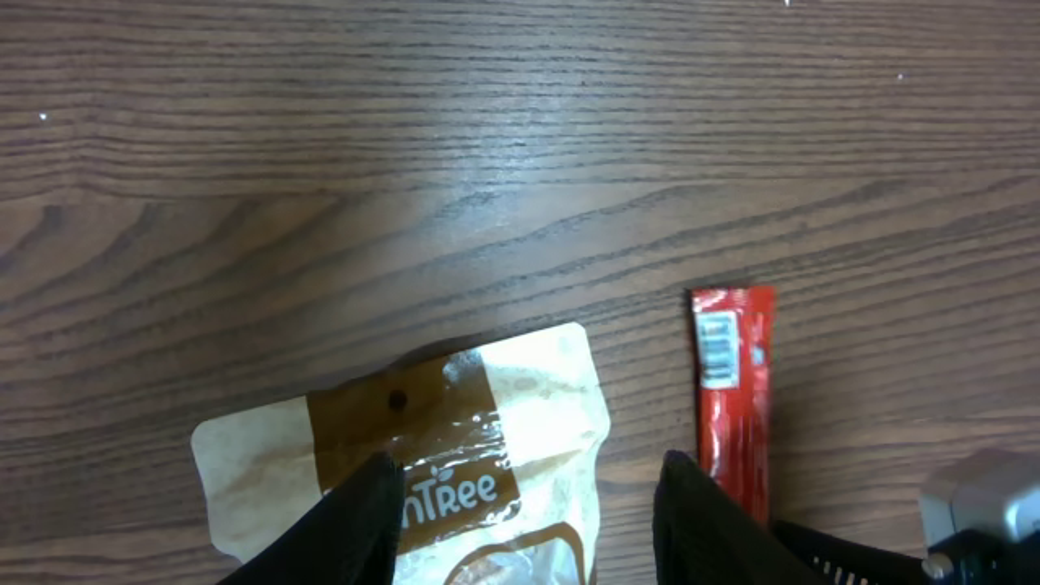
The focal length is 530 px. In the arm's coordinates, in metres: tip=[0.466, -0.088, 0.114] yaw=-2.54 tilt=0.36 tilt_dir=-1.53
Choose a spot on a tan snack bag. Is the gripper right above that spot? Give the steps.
Tan snack bag: pixel (489, 416)
Going straight down, the gripper lands at: (461, 333)
Error right in the picture ~ 0.010 m
Error up in the picture ~ -0.030 m
Picture right, in the arm's axes = (cos(yaw), sin(yaw)) = (cos(-2.54), sin(-2.54)) = (-0.824, -0.566)
Picture up, in the arm's axes = (-sin(yaw), cos(yaw)) = (0.566, -0.824)
Move = error right * picture right + error up * picture up = 0.010 * (-0.824, -0.566) + (-0.030) * (0.566, -0.824) = (-0.025, 0.019) m
Target = tip + move = (0.466, -0.088) + (-0.025, 0.019) = (0.441, -0.069) m
Length of the move = sqrt((-0.025)**2 + 0.019**2) = 0.031 m
Lined up (within 0.02 m)? 0.031 >= 0.02, so no
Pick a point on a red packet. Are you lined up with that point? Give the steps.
Red packet: pixel (732, 309)
Going straight down, the gripper lands at: (461, 333)
Error right in the picture ~ 0.115 m
Error up in the picture ~ 0.008 m
Picture right, in the arm's axes = (cos(yaw), sin(yaw)) = (cos(-2.54), sin(-2.54)) = (-0.824, -0.566)
Picture up, in the arm's axes = (-sin(yaw), cos(yaw)) = (0.566, -0.824)
Move = error right * picture right + error up * picture up = 0.115 * (-0.824, -0.566) + 0.008 * (0.566, -0.824) = (-0.090, -0.072) m
Target = tip + move = (0.466, -0.088) + (-0.090, -0.072) = (0.376, -0.160) m
Length of the move = sqrt((-0.090)**2 + (-0.072)**2) = 0.115 m
Lined up (within 0.02 m)? 0.115 >= 0.02, so no
